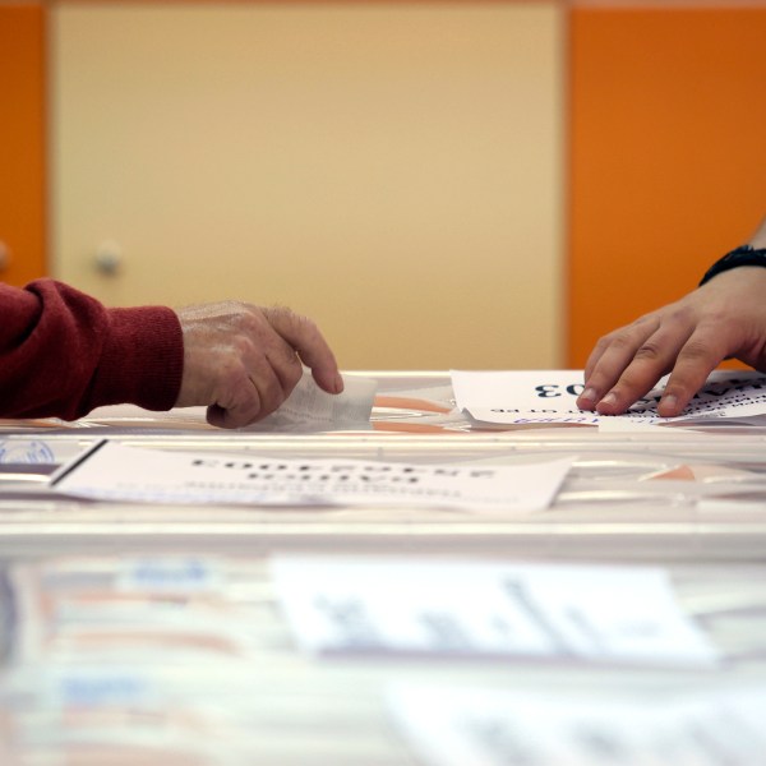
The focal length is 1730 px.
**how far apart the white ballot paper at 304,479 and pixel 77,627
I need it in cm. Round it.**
The distance from the white ballot paper at 304,479 to pixel 77,627 is 20 cm.

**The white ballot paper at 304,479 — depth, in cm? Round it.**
Looking through the camera, the white ballot paper at 304,479 is about 97 cm away.

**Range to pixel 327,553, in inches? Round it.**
The distance between the lens and pixel 327,553 is 34 in.

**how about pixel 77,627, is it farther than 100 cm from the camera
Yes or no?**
no

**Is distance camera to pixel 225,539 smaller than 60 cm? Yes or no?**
no

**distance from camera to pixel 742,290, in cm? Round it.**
Pixel 742,290 appears at a camera distance of 138 cm.

